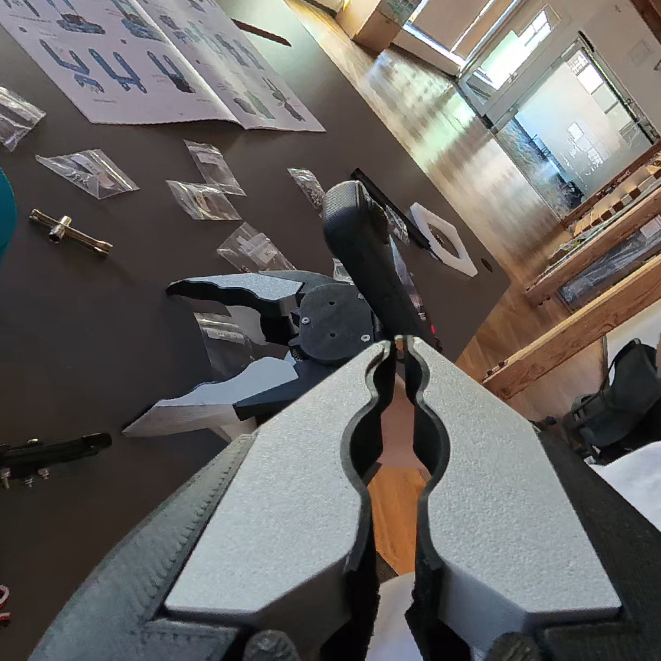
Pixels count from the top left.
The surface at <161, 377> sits 0.328 metres from the camera.
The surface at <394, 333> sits 0.293 metres from the camera.
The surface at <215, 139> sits 0.559 metres from the camera.
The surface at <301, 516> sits 0.076 metres from the camera.
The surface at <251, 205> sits 0.522 metres from the camera.
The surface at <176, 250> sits 0.413 metres from the camera.
